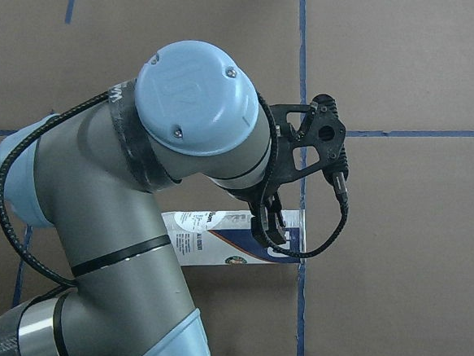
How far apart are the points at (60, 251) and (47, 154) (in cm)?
47.4
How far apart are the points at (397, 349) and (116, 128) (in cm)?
52.7
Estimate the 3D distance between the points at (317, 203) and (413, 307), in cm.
20.7
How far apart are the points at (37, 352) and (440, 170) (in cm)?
63.6
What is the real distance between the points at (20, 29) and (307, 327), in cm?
70.0
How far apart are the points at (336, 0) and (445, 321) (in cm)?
56.9
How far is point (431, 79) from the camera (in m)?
0.937
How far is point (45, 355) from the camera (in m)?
0.405
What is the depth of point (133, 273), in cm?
40.3
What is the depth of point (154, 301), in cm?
40.7
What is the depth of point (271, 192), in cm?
56.8
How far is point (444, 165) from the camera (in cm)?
88.6
